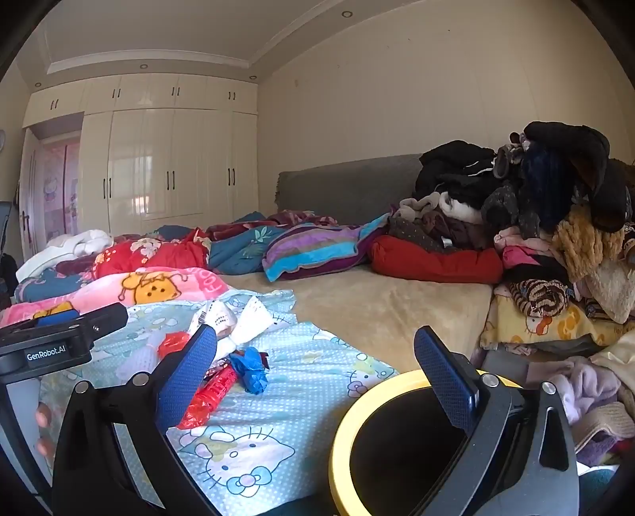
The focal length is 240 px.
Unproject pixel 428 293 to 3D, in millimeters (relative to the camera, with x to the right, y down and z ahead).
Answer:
(336, 99, 669)

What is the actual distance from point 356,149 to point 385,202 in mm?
690

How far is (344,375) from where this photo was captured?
1.107ft

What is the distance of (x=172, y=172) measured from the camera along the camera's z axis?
7.788 feet

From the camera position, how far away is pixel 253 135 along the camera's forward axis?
298.8 cm

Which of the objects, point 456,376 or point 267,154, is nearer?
point 456,376

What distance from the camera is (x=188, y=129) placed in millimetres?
2375

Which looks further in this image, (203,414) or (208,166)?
(208,166)

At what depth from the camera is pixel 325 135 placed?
2160 mm

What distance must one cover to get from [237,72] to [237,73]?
0.038 metres

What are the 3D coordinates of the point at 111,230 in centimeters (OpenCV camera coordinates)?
(-225.5, -34.0, 197.4)

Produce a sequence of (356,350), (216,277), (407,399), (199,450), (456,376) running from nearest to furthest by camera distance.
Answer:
(456,376)
(199,450)
(407,399)
(356,350)
(216,277)

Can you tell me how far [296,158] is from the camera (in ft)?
8.314

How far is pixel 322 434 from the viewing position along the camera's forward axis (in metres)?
0.240

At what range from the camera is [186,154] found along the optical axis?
243.8cm

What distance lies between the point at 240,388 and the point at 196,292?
45.1 cm

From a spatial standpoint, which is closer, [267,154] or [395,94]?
[395,94]

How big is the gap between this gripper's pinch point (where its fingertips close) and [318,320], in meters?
0.439

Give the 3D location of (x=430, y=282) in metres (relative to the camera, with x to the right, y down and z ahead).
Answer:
(0.385, 0.074, 0.757)

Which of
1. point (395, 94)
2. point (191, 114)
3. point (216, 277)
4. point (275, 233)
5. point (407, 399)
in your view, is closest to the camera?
point (407, 399)

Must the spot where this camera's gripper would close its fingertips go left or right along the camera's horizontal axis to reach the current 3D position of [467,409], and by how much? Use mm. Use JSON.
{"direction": "right", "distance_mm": 52}

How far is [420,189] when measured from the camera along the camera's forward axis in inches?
41.22

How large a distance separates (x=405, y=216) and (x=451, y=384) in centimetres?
95.4

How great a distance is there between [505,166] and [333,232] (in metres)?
0.781

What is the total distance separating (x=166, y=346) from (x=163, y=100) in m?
3.177

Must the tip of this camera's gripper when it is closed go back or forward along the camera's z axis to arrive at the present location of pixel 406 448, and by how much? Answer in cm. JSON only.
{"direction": "forward", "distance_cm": 7.4}

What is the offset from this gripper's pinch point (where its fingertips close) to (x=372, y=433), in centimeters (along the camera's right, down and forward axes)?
(6.4, 16.2, 9.4)
